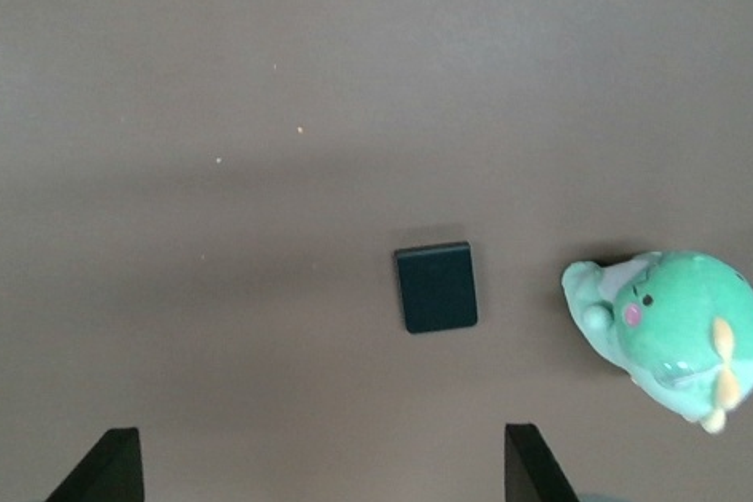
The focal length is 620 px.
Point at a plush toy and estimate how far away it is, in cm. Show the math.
Position in the image: (677, 317)
Opposite edges: (627, 371), (716, 258)
Size in pixels = sqrt((716 - 627)^2 + (371 - 258)^2) = 144 px
Physical size: about 10.6 cm
Distance from the camera = focal length * physical size / size in pixels = 620 * 10.6 / 144 = 45.6 cm
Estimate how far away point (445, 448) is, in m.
0.635
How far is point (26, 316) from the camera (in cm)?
62.3
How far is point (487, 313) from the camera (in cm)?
60.3
